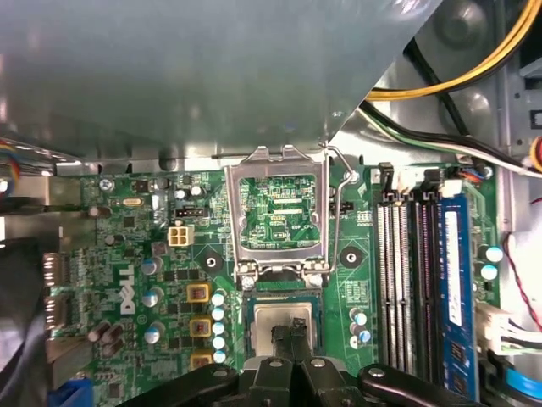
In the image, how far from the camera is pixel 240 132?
0.137m

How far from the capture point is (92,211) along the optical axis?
171 mm

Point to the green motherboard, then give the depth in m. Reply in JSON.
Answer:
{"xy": [136, 224], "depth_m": 0.182}

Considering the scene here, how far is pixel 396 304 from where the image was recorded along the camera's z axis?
0.177 metres

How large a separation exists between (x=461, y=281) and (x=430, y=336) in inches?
1.55

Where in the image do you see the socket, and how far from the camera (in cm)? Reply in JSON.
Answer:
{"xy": [279, 293], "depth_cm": 17.8}

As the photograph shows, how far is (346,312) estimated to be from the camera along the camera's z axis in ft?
0.592

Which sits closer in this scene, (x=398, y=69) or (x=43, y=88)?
(x=43, y=88)

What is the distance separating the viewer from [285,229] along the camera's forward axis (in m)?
0.181

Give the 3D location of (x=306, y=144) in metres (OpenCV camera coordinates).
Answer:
(0.018, -0.031, 0.166)

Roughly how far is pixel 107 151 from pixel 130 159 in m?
0.023

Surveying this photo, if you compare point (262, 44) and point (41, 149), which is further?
point (41, 149)

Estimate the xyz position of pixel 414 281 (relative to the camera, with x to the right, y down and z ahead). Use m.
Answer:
(0.077, 0.039, 0.178)

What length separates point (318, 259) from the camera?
17.7cm

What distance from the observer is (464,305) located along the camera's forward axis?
152 mm

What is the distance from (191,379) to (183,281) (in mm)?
93

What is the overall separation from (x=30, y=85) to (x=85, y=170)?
11.9cm

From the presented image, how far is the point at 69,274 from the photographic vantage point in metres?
0.181

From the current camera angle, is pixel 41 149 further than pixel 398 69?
No
